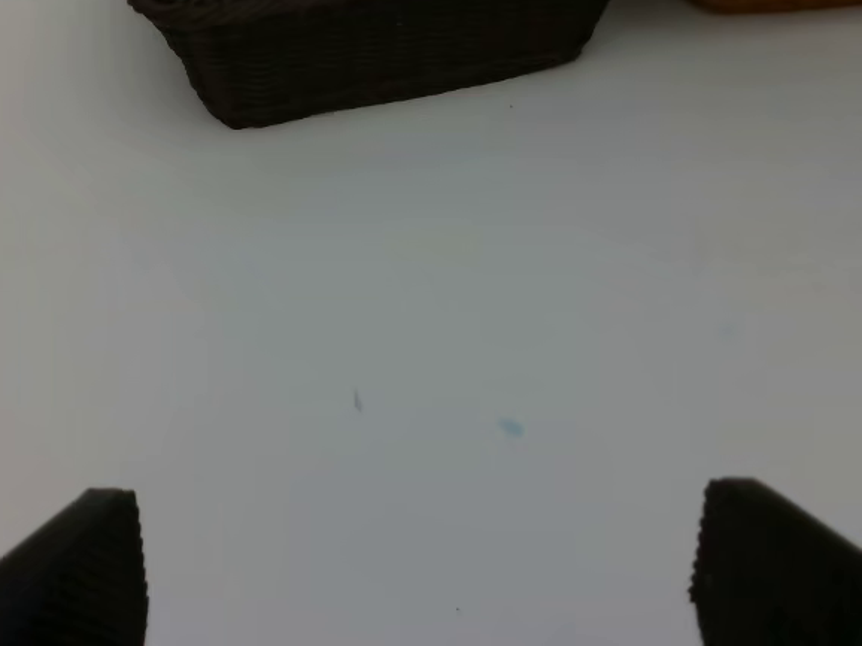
The brown basket at (436, 26): nearer than 80cm to the end effector's fingertips?

Yes.

